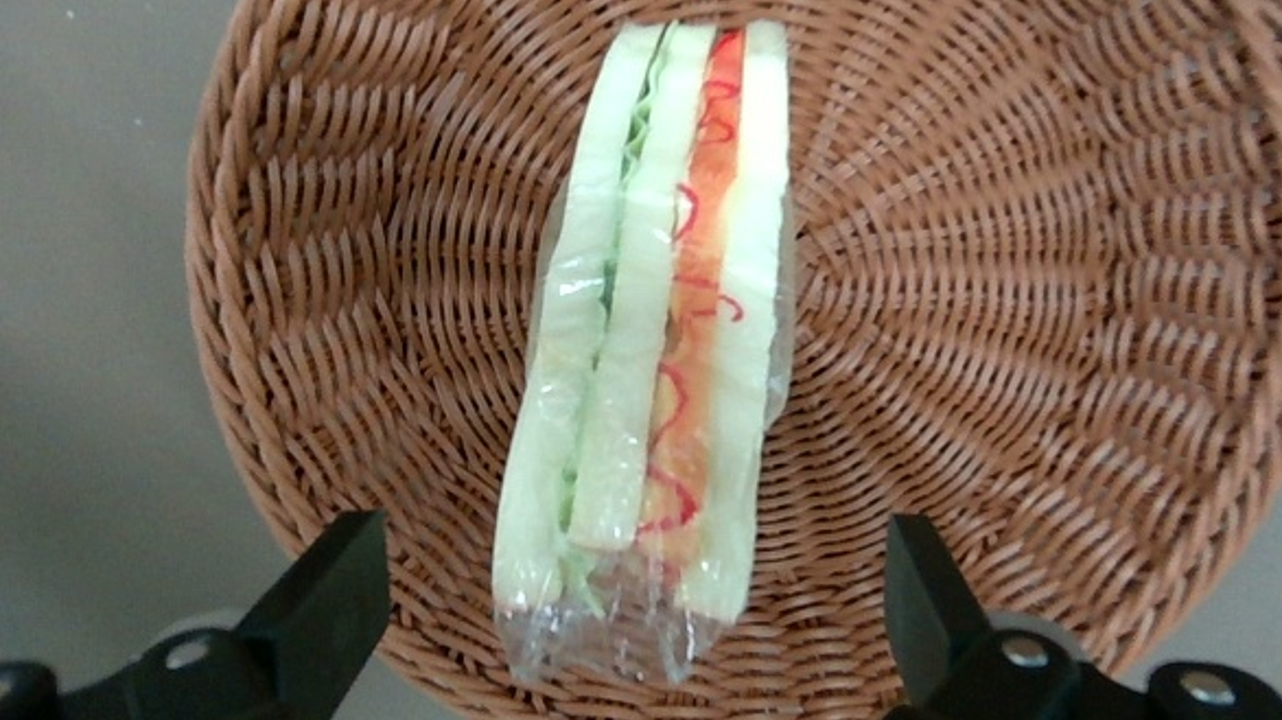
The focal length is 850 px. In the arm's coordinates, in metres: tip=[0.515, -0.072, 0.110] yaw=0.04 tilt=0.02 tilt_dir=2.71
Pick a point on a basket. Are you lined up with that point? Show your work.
Basket: pixel (1066, 178)
Where the gripper would land: (643, 528)
Gap right in the image ≈ 0.119 m
Gap up in the image ≈ 0.059 m
Image right, in the arm's axes = (cos(yaw), sin(yaw)) = (cos(0.04), sin(0.04)) = (0.999, 0.040)
Image up, in the arm's axes = (-sin(yaw), cos(yaw)) = (-0.040, 0.999)
Move = gap right × image right + gap up × image up = 0.119 × (0.999, 0.040) + 0.059 × (-0.040, 0.999) = (0.117, 0.064) m
Goal = tip + move = (0.515, -0.072) + (0.117, 0.064) = (0.632, -0.008) m
Distance to move = √(0.117² + 0.064²) = 0.133 m
Lined up (within 0.02 m)? 0.133 ≥ 0.02, so no
